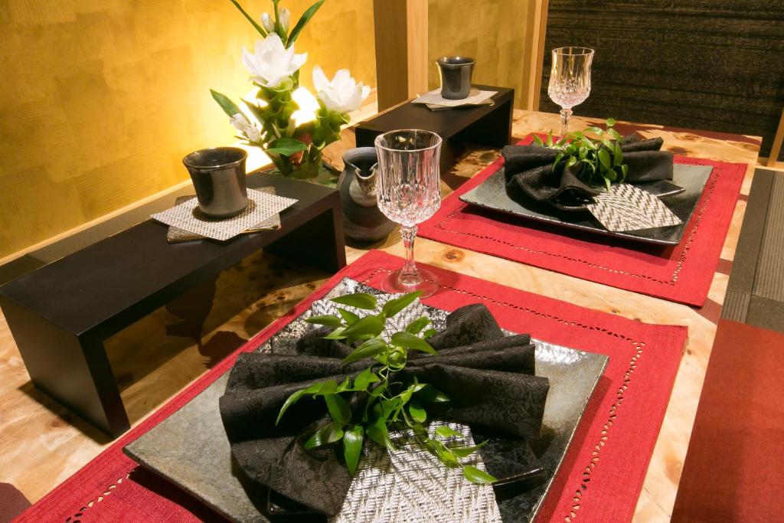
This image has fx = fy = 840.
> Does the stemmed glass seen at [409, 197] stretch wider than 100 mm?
Nope
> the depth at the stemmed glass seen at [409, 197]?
893 mm
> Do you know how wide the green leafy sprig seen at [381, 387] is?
145 mm
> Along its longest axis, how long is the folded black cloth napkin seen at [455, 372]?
259 mm
